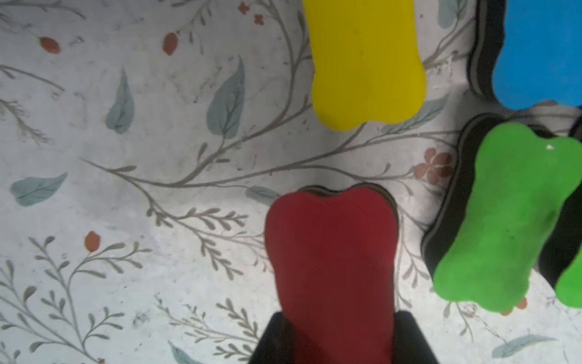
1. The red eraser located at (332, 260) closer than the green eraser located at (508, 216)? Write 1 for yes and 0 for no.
1
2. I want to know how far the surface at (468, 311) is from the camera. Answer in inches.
~5.7 in
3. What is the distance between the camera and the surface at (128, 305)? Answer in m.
~0.180 m
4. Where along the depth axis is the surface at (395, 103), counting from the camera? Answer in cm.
~9.7 cm
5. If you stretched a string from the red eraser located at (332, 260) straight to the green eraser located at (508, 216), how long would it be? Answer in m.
~0.074 m
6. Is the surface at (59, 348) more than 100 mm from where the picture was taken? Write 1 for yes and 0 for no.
1
